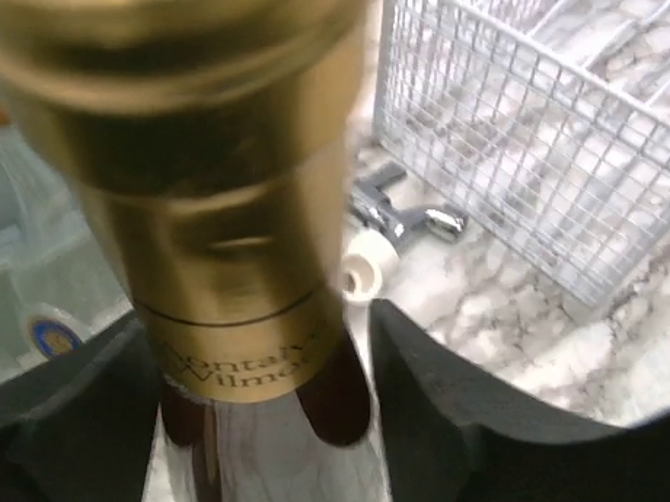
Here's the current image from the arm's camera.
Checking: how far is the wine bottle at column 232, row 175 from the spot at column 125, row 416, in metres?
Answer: 0.055 m.
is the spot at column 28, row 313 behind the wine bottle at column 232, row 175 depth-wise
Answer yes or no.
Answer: Yes.
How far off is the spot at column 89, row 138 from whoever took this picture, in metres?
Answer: 0.077 m.
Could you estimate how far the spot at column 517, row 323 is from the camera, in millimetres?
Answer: 371 mm.
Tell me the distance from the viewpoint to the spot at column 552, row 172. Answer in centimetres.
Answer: 43.8 cm.
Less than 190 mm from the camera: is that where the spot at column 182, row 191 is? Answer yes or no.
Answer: Yes.
